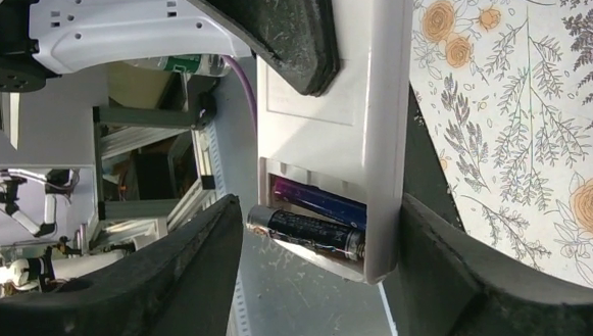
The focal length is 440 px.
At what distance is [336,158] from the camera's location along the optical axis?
129 millimetres

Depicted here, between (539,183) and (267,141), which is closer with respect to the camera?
(267,141)

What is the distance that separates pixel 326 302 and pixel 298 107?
46.0cm

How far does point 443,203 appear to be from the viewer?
40.4 cm

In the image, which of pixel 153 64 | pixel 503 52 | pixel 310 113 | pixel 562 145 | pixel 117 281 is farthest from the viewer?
pixel 153 64

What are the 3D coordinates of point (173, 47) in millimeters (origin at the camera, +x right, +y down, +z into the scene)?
(-118, -115, 422)

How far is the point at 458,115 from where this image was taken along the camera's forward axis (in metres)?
0.39

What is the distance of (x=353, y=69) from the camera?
0.12 meters

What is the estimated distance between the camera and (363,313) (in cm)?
49.6

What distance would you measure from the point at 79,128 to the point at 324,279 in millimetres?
2022

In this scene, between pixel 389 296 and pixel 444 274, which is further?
pixel 389 296

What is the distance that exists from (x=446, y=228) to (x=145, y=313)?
0.07 meters

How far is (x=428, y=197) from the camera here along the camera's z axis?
42.0cm

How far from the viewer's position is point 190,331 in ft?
0.31

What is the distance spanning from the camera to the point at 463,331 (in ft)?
0.25

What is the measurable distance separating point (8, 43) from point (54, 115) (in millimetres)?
1999

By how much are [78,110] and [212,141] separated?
1665 millimetres

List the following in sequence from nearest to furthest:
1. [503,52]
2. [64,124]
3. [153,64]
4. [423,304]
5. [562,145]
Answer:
[423,304], [562,145], [503,52], [153,64], [64,124]

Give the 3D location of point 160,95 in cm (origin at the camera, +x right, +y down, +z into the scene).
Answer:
(-98.0, -52.9, 322.7)

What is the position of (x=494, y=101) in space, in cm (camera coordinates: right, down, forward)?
(16.6, -5.5, 35.7)

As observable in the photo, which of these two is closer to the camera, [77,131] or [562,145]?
[562,145]

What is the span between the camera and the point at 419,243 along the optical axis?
0.11 metres

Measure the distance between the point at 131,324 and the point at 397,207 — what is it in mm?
82
